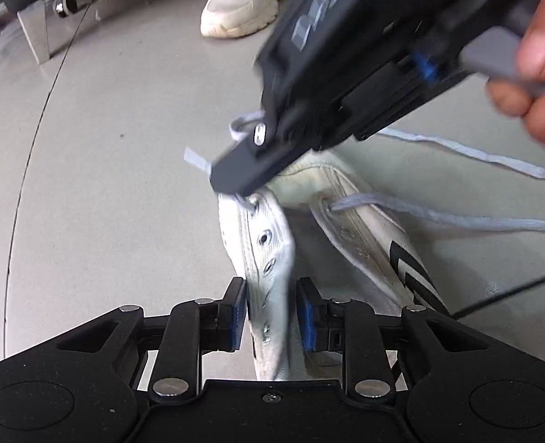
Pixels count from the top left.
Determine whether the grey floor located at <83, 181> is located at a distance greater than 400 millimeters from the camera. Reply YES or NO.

NO

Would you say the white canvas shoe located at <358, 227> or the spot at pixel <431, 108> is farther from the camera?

spot at pixel <431, 108>

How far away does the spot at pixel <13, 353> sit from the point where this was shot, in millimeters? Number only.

193

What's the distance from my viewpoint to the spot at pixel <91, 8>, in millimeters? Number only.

647

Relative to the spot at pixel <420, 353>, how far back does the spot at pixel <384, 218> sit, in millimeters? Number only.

112

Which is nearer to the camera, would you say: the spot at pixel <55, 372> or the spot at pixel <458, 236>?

spot at pixel <55, 372>

